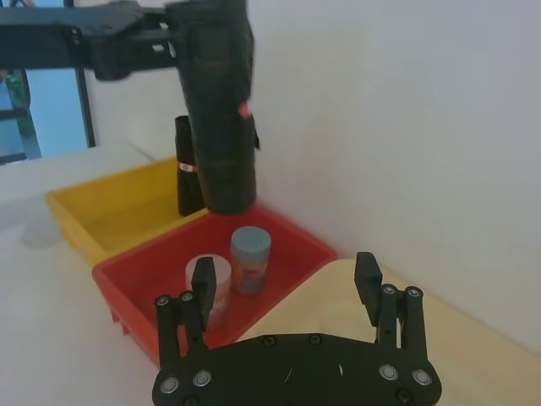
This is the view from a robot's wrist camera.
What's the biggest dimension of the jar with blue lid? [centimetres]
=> 8.8
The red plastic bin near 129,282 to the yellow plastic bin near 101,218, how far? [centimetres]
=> 18.4
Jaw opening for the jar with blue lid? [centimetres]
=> 4.2
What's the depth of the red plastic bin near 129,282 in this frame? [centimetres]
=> 39.5
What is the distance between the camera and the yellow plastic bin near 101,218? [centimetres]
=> 53.0
